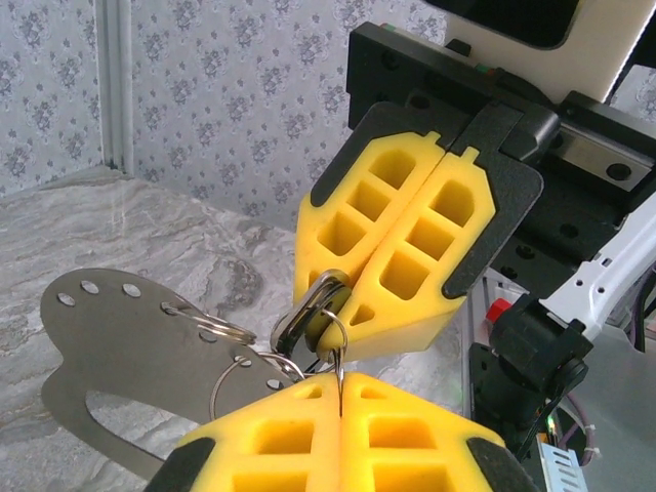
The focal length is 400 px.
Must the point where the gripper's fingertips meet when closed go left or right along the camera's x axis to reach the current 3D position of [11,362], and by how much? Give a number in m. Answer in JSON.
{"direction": "left", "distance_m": 0.308}

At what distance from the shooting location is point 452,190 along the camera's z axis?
0.355 ft

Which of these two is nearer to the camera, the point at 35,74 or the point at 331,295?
the point at 331,295

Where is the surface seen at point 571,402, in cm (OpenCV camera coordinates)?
(30.1, 19.6, 50.2)

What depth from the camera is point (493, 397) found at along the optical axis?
0.44m

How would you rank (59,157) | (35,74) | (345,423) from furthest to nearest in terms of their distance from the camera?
(59,157) → (35,74) → (345,423)

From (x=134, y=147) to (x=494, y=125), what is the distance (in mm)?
871

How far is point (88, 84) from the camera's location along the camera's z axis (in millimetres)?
727

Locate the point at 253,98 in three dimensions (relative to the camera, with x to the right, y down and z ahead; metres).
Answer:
(-0.143, -0.266, 0.722)

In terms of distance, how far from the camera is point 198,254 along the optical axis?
0.60 metres

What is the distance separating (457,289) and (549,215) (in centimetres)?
5.7

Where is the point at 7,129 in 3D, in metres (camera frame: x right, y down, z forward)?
(-0.501, -0.180, 0.612)

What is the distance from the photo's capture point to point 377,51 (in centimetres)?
12.8

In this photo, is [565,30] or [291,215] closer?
[565,30]

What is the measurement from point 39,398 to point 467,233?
415 millimetres

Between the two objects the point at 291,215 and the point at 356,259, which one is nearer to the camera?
the point at 356,259

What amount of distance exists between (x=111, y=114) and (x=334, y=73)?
1.485 ft

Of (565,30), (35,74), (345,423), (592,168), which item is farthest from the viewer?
(35,74)

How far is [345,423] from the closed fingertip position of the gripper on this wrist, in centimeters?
2.6

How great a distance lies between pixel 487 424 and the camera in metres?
0.43

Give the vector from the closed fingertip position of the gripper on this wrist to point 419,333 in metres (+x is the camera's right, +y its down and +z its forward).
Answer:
(0.022, -0.012, 0.015)

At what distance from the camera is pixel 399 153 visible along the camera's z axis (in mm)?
112

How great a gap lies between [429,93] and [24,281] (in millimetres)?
533

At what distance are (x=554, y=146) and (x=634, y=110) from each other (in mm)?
622

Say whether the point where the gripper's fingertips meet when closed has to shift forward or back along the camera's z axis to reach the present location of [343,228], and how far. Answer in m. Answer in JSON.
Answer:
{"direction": "forward", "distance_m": 0.019}

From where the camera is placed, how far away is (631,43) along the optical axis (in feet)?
0.33

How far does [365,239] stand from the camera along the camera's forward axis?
0.351 ft
